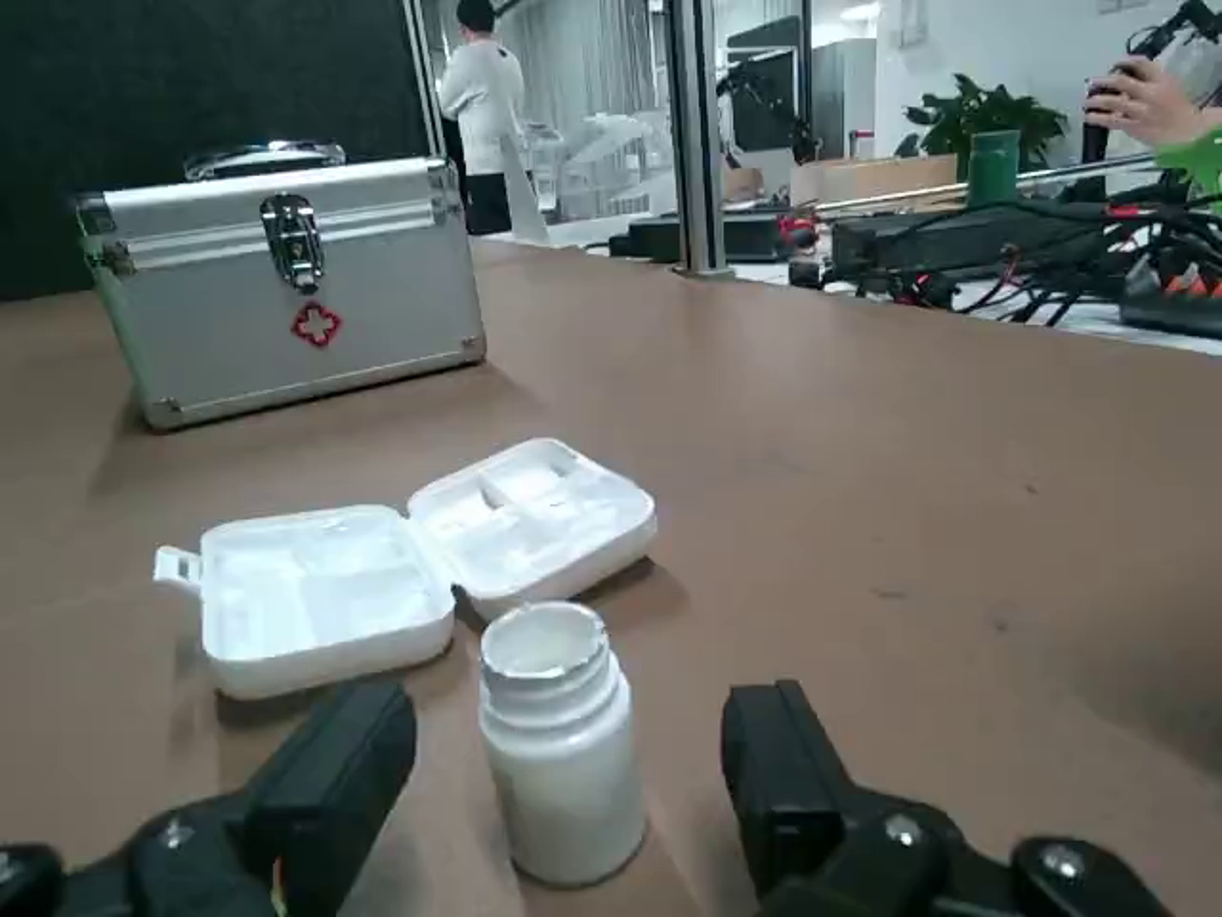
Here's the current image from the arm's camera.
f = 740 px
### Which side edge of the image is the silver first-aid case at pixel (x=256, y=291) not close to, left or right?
right

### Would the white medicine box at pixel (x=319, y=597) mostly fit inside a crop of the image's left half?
yes

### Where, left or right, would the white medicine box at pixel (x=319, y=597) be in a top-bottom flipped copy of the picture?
left

